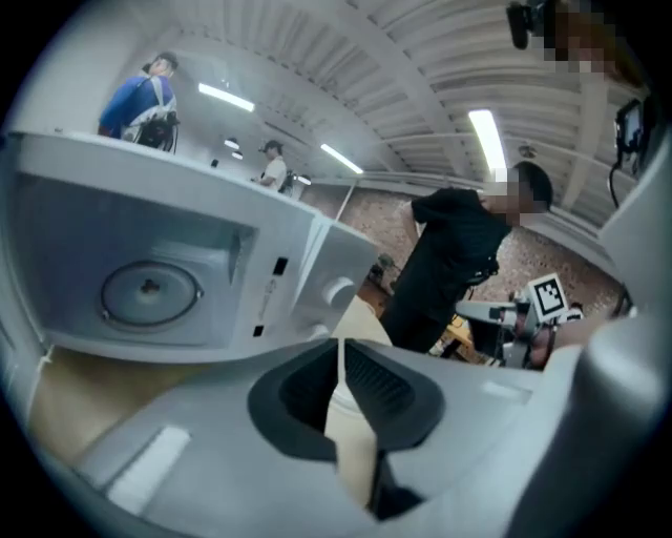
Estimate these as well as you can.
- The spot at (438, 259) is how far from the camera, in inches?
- 24.4 inches
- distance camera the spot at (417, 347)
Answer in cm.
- 70.3 centimetres
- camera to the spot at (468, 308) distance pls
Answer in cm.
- 21.0 centimetres
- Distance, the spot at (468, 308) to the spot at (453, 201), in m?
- 0.553 metres
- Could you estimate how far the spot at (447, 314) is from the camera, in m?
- 0.638 metres
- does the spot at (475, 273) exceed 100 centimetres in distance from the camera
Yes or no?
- No
